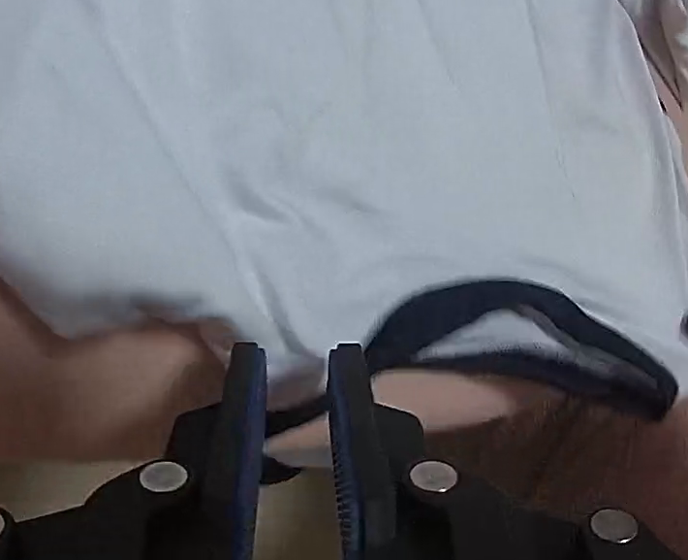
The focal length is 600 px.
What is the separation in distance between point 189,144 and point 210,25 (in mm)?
36

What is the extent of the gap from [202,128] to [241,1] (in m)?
0.04

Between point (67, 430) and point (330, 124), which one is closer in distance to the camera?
point (67, 430)

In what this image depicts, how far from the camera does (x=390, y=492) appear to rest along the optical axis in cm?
8.1

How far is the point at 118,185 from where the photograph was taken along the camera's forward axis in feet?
0.42

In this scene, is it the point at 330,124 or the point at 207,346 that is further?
the point at 330,124

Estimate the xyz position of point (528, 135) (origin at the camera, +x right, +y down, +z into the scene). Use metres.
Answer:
(0.089, -0.067, 0.269)

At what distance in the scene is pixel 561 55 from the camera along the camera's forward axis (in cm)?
31.4

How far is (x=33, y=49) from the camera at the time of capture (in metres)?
0.12

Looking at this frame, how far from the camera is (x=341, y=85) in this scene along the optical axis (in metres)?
0.18

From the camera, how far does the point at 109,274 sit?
0.12 m

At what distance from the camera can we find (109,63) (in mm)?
128

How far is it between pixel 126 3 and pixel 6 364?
9.3cm

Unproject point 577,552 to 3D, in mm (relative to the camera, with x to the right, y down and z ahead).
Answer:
(31, 37, 70)

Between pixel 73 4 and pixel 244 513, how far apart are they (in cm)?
11.9

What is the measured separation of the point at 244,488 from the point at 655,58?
1.765ft

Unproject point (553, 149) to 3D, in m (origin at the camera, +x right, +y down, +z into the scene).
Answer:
(0.108, -0.063, 0.285)

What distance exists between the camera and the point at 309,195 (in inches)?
6.82

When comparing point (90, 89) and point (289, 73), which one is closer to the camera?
point (90, 89)

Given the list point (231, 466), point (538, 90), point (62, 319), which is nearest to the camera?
point (231, 466)

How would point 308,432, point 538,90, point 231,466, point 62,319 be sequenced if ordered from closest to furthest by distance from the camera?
point 231,466 → point 62,319 → point 308,432 → point 538,90

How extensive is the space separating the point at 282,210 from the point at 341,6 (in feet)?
0.26

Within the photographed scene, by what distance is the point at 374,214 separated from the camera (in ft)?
0.63
